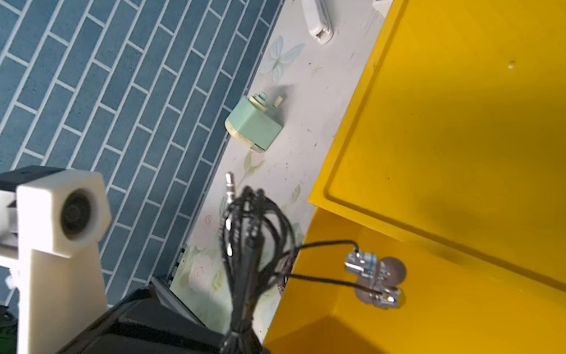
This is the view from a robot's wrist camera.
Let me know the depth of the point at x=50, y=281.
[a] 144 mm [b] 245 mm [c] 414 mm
[a]
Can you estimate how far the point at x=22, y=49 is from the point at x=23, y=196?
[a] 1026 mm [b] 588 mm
[b]
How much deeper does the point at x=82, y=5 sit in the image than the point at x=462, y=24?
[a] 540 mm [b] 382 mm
[b]
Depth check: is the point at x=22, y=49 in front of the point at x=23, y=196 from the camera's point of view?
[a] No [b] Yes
[a]
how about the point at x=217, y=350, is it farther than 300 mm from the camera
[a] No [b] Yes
[a]
